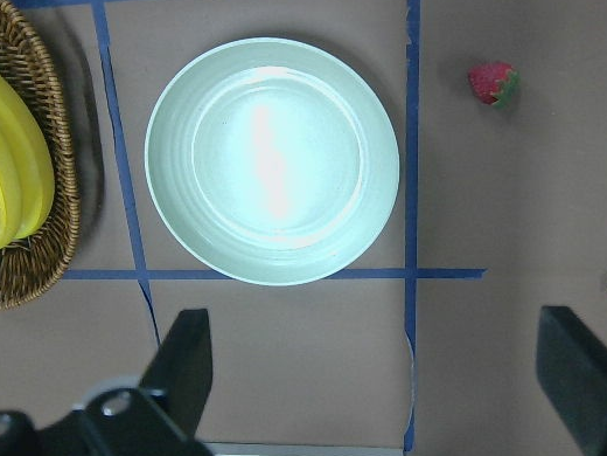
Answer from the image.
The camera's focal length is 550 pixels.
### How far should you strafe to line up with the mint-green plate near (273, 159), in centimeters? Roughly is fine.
My estimate is 7 cm to the left.

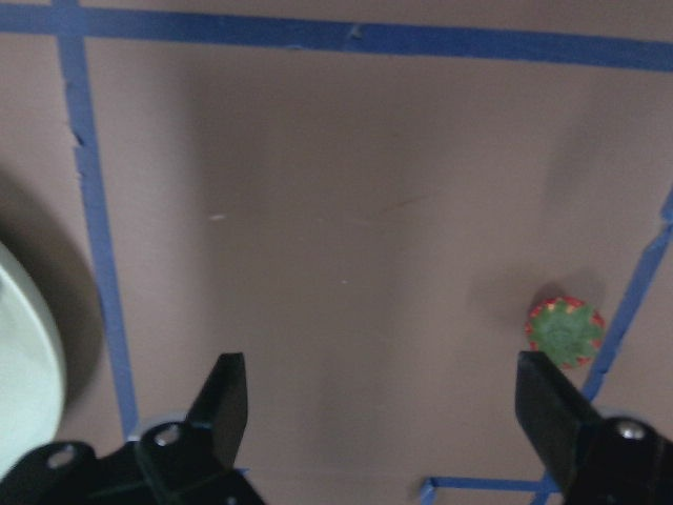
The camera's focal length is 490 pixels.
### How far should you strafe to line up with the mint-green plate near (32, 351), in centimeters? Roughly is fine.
My estimate is 15 cm to the left.

